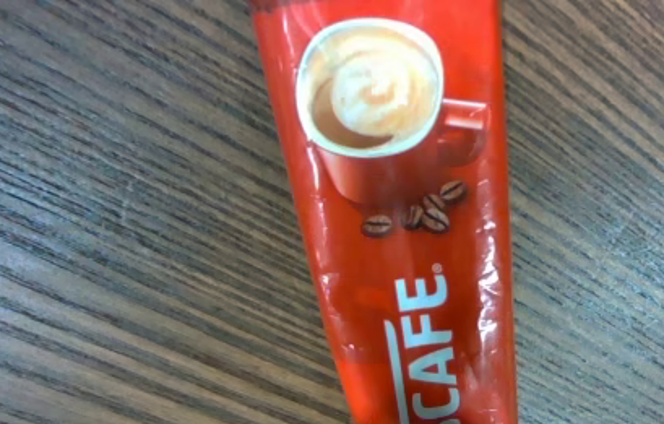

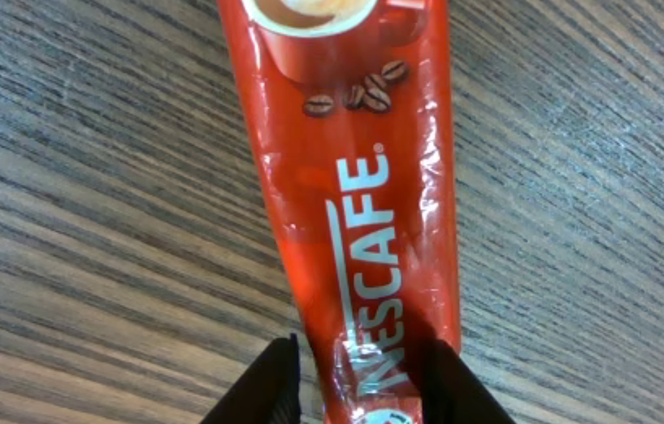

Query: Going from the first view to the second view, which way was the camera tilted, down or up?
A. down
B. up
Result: A. down
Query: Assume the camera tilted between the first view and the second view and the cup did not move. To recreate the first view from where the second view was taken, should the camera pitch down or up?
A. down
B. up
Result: B. up
